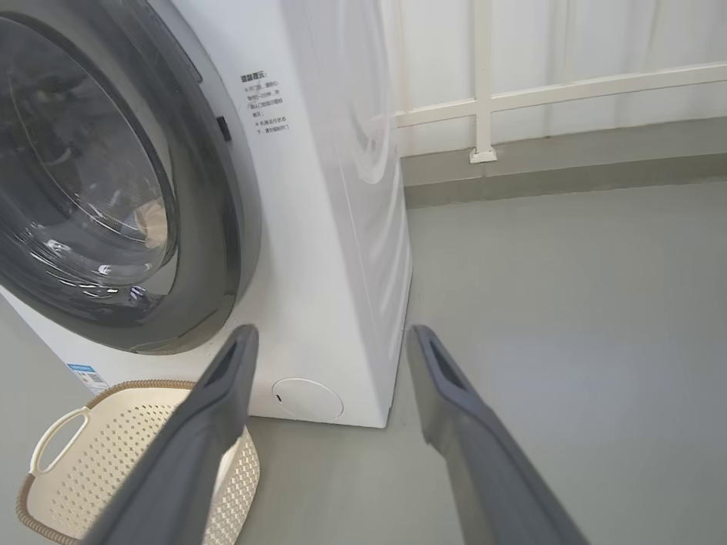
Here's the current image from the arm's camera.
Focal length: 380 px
Measured against the washing machine at (x=73, y=131), does the printed notice at (x=264, y=98) sit left or right in the frame? Right
Does the basket at (x=66, y=491) appear to the left or to the right of the printed notice at (x=264, y=98) in the frame? Left
If the washing machine at (x=73, y=131) were slid to the basket at (x=66, y=491), which way would it move in the image, down or up? Down
Assess: is the printed notice at (x=264, y=98) narrow enough for a finger spread of 2 cm? Write 1 for yes and 0 for no. 0
From where the camera sits, is the printed notice at (x=264, y=98) closer or farther than the basket at (x=66, y=491)? Closer
Vertical direction only, in the image: which way is the printed notice at (x=264, y=98) from the basket at (x=66, y=491), up or down? Up
